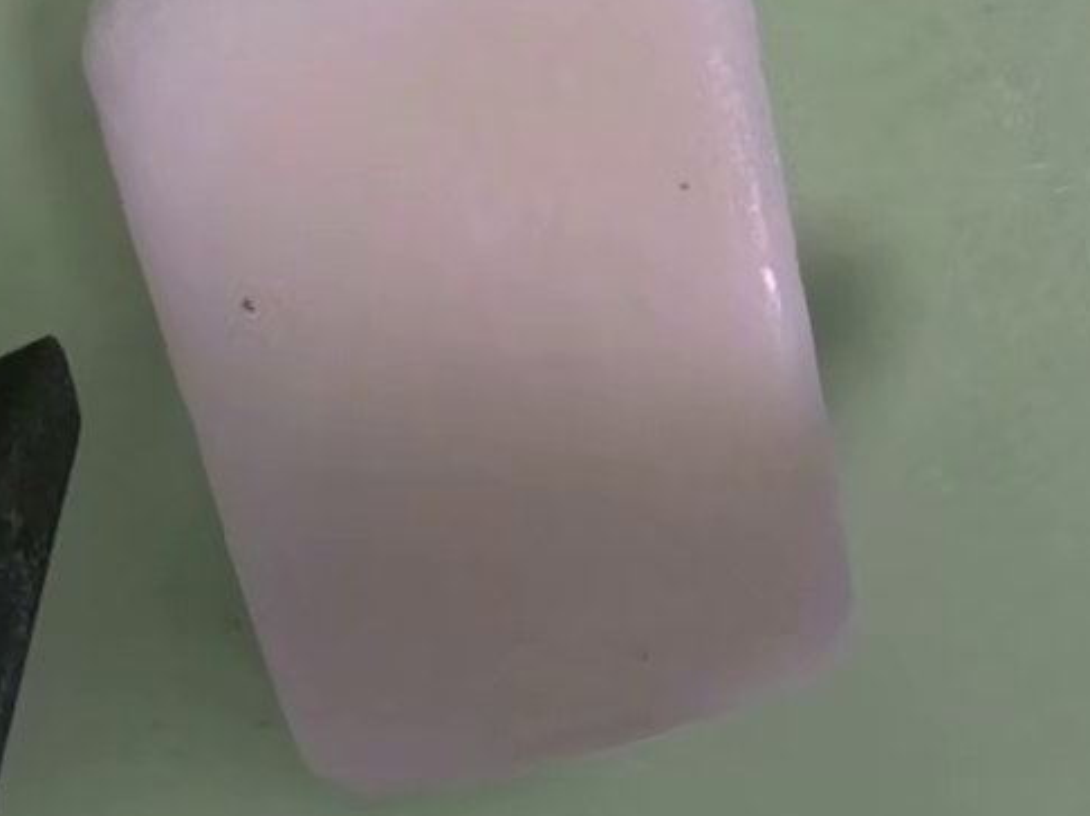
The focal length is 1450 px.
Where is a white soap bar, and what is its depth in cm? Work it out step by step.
Pixel: (427, 75)
Endpoints: (184, 396), (791, 246)
Apparent span = sqrt((791 - 184)^2 + (396 - 246)^2) = 625 px
Actual span: about 5.8 cm
Distance = focal length * actual span / apparent span = 1450 * 5.8 / 625 = 13.5 cm
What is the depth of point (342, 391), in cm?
13.5
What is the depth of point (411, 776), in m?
0.148
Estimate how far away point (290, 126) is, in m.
0.129
